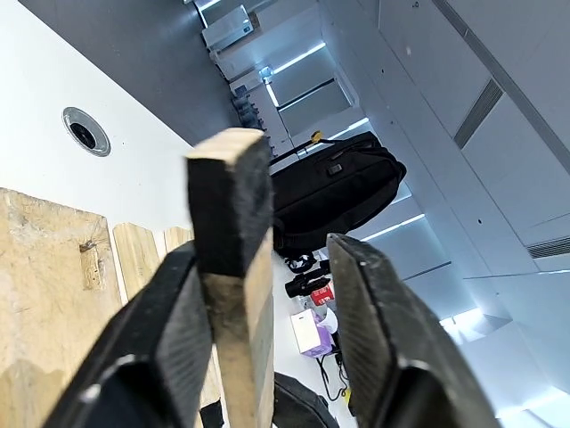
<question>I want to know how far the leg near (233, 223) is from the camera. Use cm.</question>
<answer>6.3</answer>
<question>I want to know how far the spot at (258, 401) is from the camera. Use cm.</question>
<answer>9.7</answer>
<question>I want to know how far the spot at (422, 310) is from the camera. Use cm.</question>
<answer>5.9</answer>
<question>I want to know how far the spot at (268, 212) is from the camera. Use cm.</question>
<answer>9.1</answer>
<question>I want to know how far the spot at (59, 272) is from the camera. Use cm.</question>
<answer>18.1</answer>
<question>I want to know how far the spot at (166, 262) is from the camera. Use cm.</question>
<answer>7.1</answer>
